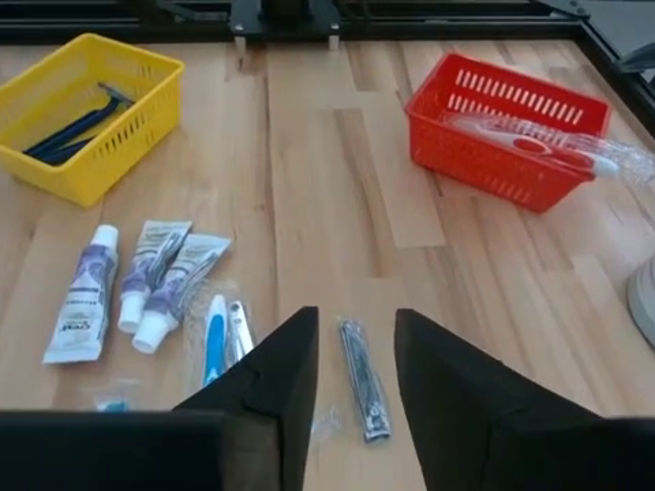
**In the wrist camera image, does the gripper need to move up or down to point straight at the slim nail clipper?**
down

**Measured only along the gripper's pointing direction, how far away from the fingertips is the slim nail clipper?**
138 mm

